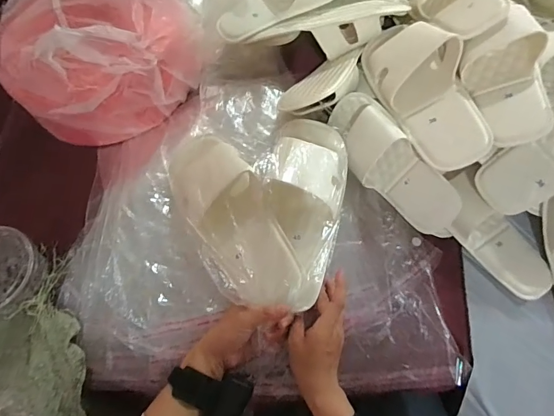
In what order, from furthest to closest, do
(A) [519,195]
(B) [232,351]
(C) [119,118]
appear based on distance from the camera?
1. (C) [119,118]
2. (A) [519,195]
3. (B) [232,351]

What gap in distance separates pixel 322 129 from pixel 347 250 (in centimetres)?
18.0

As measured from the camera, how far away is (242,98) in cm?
63.1

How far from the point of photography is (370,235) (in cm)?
56.5

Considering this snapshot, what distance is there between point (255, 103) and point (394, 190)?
10.17 inches

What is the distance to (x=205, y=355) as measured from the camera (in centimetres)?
46.3

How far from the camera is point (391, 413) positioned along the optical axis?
0.538 m

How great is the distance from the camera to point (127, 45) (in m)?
0.475

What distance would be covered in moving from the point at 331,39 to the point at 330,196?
0.875ft

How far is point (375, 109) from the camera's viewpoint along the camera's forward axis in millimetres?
569

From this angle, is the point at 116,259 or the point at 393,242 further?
the point at 393,242

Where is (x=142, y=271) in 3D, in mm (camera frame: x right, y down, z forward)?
(-180, 85, 511)

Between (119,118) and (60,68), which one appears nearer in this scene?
(60,68)

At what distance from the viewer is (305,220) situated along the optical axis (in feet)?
1.732

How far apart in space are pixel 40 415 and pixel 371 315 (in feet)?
1.422

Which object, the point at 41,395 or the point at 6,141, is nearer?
the point at 41,395

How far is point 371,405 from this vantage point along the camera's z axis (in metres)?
0.534

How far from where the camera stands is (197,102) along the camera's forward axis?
0.643 metres

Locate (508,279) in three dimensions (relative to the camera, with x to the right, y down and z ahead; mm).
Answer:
(307, 96, 524)

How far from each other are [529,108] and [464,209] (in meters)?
0.144

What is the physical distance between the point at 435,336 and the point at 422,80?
35.7 centimetres

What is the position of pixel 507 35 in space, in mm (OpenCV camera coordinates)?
(305, -227, 521)

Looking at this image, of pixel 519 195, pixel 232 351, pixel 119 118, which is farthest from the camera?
pixel 119 118
